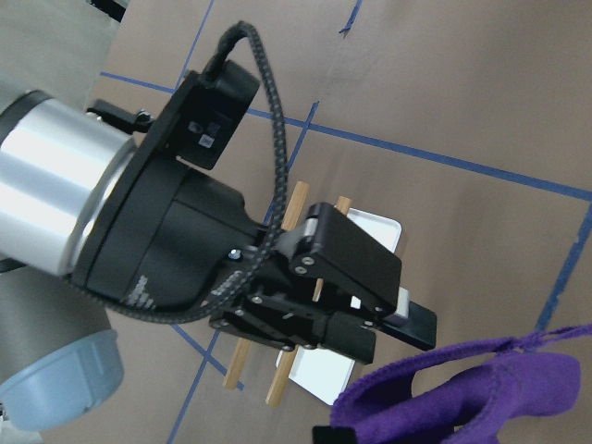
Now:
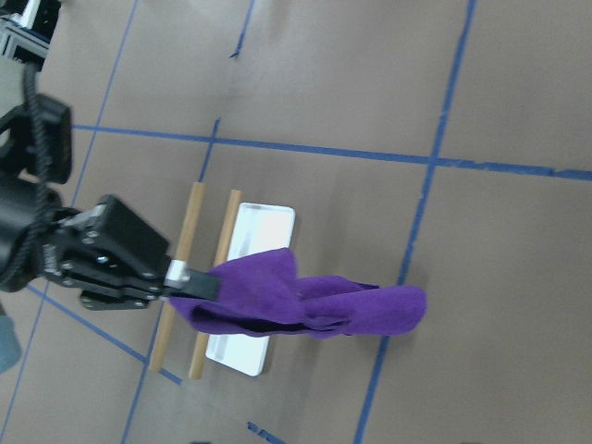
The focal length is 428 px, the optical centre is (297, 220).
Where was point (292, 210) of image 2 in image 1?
[398, 224]
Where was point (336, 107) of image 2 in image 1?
[470, 111]
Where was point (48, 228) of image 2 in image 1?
moved
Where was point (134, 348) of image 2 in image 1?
[194, 338]
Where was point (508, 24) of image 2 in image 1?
out of view
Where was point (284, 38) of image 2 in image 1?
[410, 17]
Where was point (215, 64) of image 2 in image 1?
[318, 38]
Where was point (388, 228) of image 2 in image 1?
[524, 269]
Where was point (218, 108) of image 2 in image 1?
[317, 90]
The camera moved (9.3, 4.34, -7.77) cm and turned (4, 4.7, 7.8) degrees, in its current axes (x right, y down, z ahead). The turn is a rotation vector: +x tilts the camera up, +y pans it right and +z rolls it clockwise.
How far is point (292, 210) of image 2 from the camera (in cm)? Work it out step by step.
Match in image 1: (398, 224)
Lens distortion: small
With the camera's turn undone = (398, 224) rotated by (-4, -4.7, -7.8) degrees = (363, 242)
Disparity in x = 363 - 292 = 71 px
Pixels from centre = 363 - 297 = 66 px
Depth = (focal length · move right - pixels from centre · move ahead) / disparity = (428 · 9.3 - 66 · (-7.77)) / 71 = (3980.4 - (-512.82)) / 71 = 4493.22 / 71 = 63.3 cm
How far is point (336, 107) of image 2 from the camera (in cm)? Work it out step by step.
Match in image 1: (470, 111)
Lens distortion: small
With the camera's turn undone = (470, 111) rotated by (-4, -4.7, -7.8) degrees = (415, 126)
Disparity in x = 415 - 336 = 79 px
Pixels from centre = 415 - 297 = 118 px
Depth = (focal length · move right - pixels from centre · move ahead) / disparity = (428 · 9.3 - 118 · (-7.77)) / 79 = (3980.4 - (-916.86)) / 79 = 4897.26 / 79 = 62.0 cm
